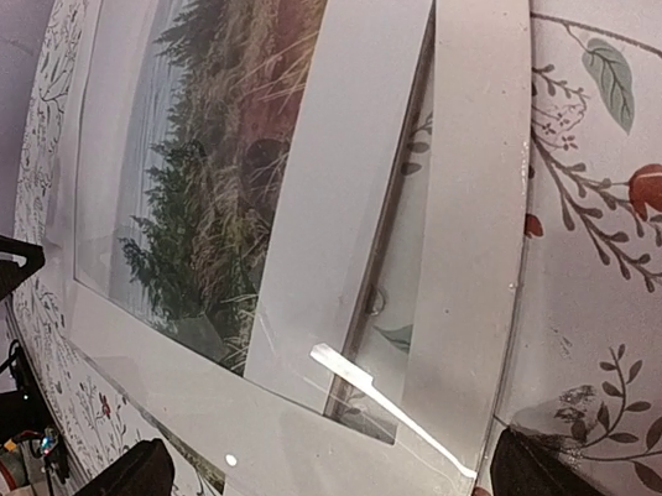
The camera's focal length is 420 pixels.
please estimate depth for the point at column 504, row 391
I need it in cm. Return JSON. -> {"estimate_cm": 9.6}
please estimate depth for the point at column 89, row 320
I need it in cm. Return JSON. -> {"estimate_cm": 25.3}
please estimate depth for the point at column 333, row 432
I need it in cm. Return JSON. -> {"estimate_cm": 12.7}
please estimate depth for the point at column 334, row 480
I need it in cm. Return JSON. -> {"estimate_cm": 12.7}
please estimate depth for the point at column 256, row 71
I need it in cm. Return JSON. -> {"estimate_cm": 14.0}
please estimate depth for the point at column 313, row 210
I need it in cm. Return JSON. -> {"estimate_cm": 12.6}
